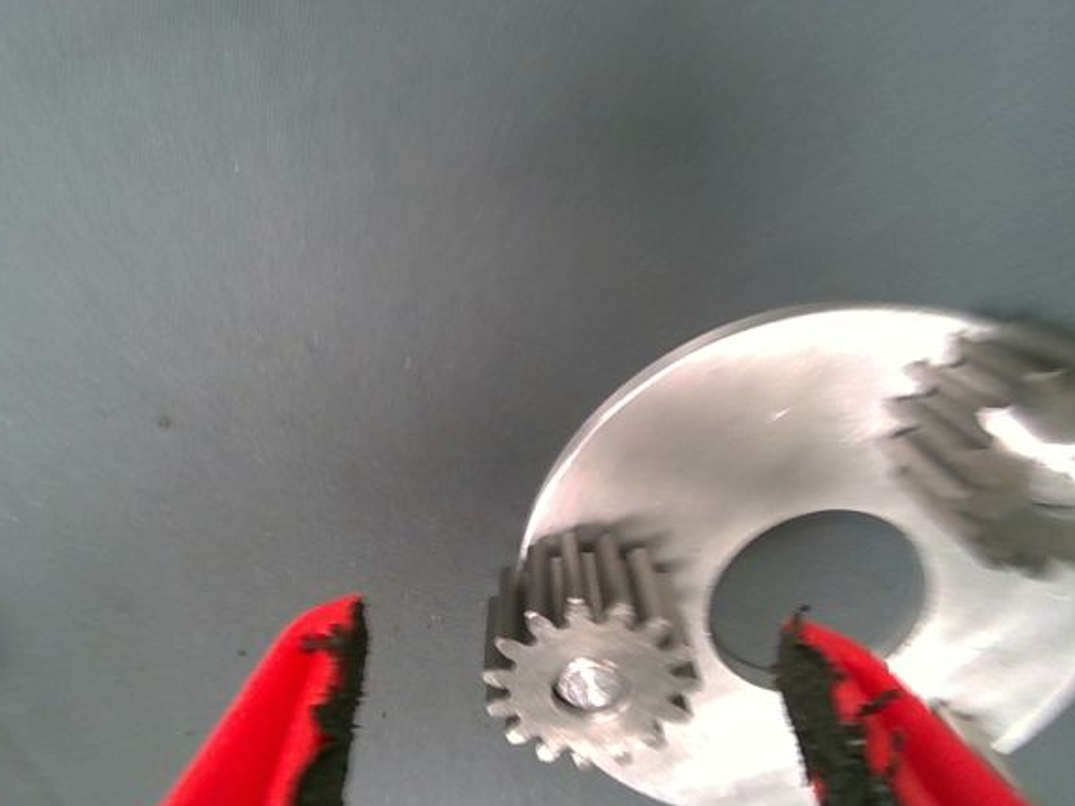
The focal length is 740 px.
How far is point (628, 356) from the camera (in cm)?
15.5
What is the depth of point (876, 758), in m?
0.073
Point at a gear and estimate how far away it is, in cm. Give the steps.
Location: (589, 675)
Opposite edges: (584, 767), (596, 540)
Span in the image = sqrt((596 - 584)^2 + (767 - 540)^2) = 227 px
Actual span ≈ 4.7 cm
Depth = focal length * actual span / span in the image = 740 * 4.7 / 227 = 15.3 cm
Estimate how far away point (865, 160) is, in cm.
14.0
